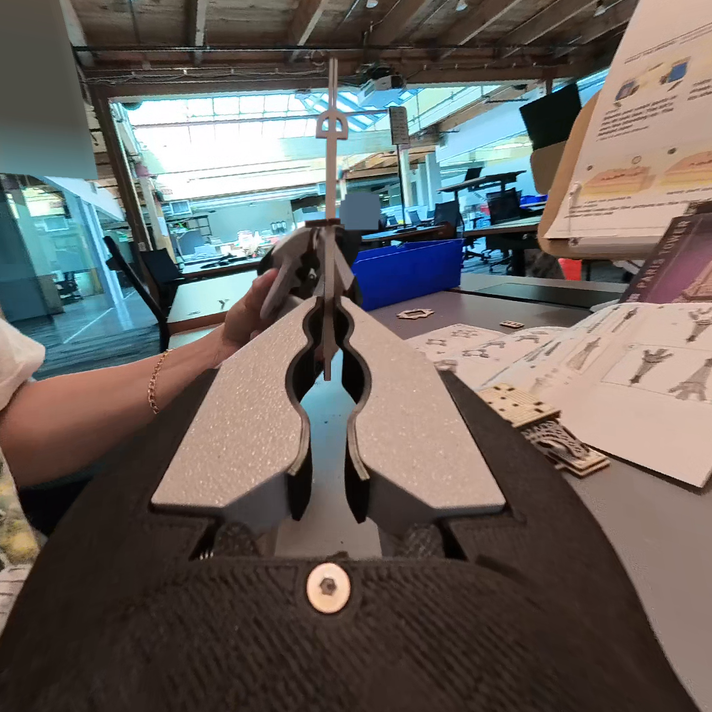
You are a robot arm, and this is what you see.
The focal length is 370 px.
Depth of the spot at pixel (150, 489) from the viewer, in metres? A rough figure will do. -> 0.06 metres.
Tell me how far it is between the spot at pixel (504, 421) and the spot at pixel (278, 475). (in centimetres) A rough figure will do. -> 5 centimetres.
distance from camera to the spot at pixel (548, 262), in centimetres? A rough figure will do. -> 276 centimetres.
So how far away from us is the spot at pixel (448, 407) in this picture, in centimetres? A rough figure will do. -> 9 centimetres.
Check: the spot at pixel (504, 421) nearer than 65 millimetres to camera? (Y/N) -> N.
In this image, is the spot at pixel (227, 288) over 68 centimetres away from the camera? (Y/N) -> Y.
